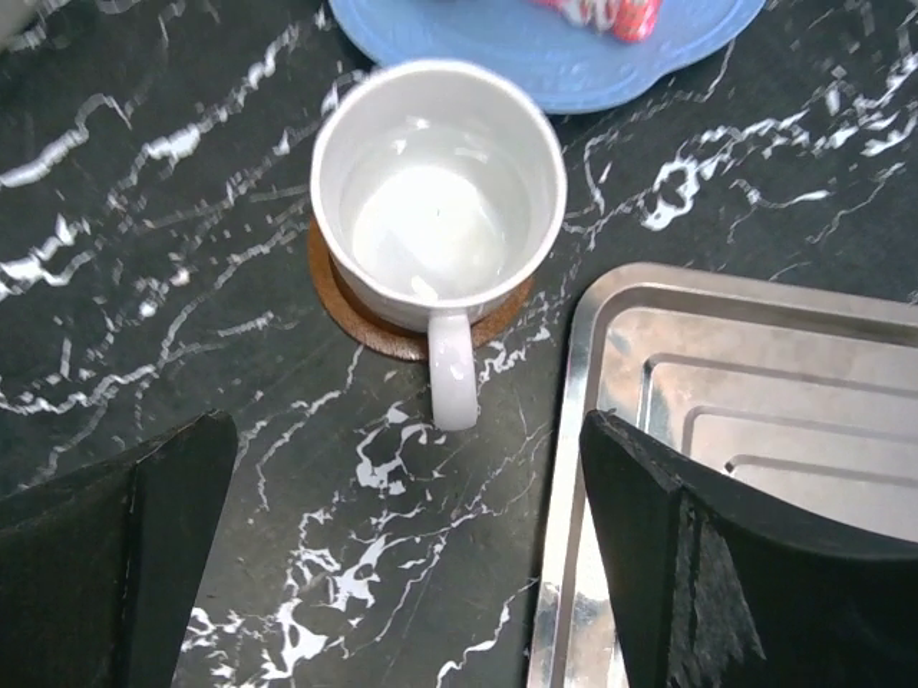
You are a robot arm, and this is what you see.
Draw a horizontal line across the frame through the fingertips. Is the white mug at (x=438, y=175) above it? yes
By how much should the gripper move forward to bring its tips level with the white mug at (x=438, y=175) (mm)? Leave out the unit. 109
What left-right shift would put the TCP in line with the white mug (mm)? right by 10
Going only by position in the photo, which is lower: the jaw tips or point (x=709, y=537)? point (x=709, y=537)
